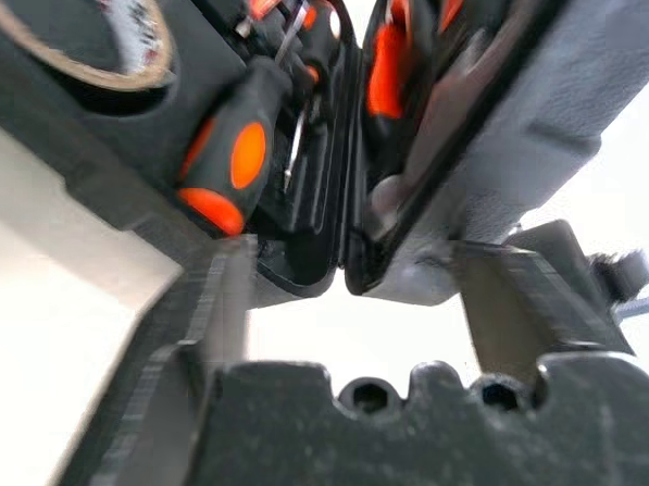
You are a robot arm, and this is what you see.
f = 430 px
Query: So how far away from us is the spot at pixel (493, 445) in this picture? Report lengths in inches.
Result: 2.0 in
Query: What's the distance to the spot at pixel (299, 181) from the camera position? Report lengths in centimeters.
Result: 18.3 cm
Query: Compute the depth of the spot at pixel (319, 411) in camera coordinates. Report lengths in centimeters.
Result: 5.3 cm
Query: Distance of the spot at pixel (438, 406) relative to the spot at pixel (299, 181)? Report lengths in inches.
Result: 5.5 in
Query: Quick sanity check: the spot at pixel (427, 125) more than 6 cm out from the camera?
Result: yes
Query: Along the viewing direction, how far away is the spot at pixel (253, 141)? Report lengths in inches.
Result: 5.7 in
